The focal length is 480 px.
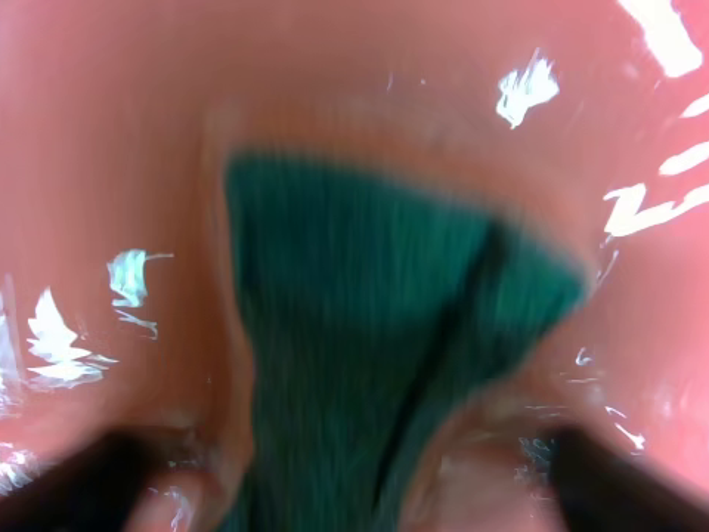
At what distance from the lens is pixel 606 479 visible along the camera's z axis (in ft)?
0.232

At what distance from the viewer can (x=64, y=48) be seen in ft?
0.222

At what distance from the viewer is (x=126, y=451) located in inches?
3.15

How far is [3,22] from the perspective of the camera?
67mm
